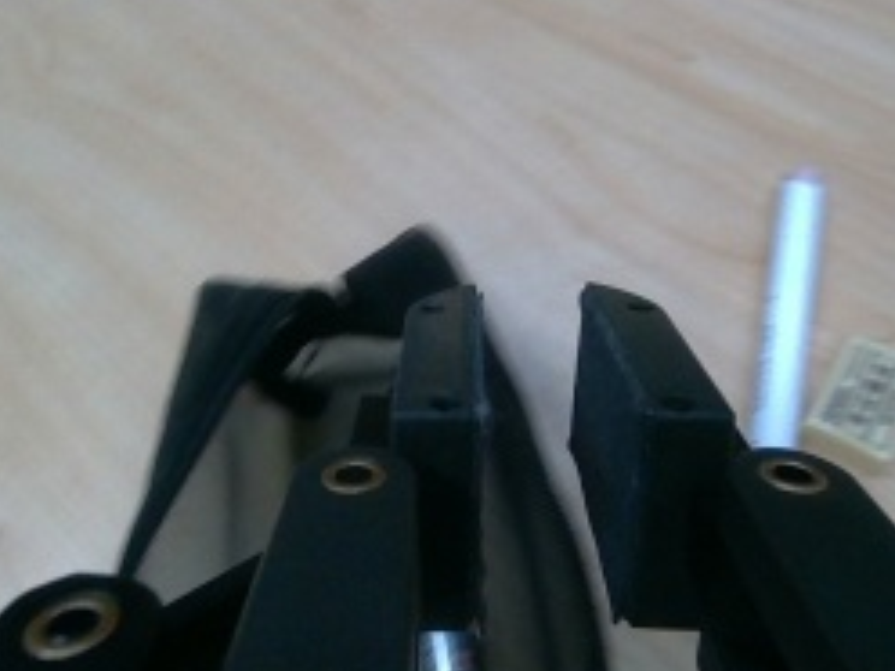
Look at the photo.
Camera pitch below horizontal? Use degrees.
59
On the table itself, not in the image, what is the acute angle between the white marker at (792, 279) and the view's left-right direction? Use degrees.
72
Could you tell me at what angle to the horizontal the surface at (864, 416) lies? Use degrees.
3
